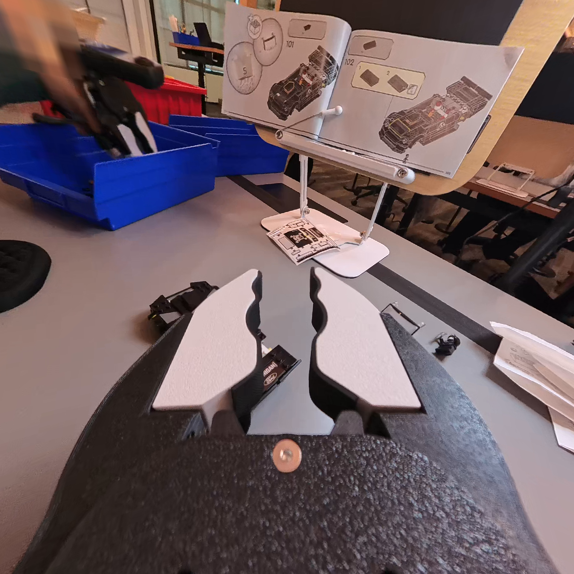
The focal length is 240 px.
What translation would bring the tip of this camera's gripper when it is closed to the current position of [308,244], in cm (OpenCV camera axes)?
(3.8, -6.6, 27.7)

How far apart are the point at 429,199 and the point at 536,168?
0.859m

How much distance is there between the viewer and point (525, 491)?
0.197m

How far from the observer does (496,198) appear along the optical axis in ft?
3.906

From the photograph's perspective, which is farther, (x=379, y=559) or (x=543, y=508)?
(x=543, y=508)

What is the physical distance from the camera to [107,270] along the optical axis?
31.1 cm

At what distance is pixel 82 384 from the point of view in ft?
0.666

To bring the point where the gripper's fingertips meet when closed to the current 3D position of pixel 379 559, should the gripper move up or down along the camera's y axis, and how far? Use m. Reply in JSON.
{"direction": "down", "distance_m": 0.051}

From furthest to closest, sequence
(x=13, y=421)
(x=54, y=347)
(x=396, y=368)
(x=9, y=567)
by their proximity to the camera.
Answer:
1. (x=54, y=347)
2. (x=13, y=421)
3. (x=9, y=567)
4. (x=396, y=368)

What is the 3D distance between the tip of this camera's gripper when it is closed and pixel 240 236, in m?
0.310

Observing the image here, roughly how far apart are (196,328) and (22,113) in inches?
35.94

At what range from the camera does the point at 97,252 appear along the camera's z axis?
33.3cm

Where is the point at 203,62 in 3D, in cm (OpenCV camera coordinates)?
(-95.0, -256.6, 274.7)

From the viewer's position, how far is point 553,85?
3.332 ft

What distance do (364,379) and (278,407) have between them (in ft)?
0.557

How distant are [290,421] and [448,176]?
0.328 metres

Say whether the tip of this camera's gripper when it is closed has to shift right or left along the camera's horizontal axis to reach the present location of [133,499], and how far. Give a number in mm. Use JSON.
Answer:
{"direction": "left", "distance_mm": 28}

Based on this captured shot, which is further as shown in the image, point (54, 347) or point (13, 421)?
point (54, 347)

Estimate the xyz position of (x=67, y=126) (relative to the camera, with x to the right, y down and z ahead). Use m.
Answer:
(-0.394, -0.289, 0.433)

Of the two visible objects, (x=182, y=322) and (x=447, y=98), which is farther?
(x=447, y=98)

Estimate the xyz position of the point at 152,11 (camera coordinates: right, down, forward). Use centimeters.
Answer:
(-179.2, -366.1, 320.4)

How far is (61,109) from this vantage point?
37.1 cm

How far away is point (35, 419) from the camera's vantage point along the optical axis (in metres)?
0.179

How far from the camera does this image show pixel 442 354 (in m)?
0.292

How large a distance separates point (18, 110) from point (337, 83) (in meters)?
0.799

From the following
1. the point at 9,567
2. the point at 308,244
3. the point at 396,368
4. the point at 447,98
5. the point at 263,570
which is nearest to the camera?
the point at 263,570

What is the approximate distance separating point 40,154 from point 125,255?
10.73 inches
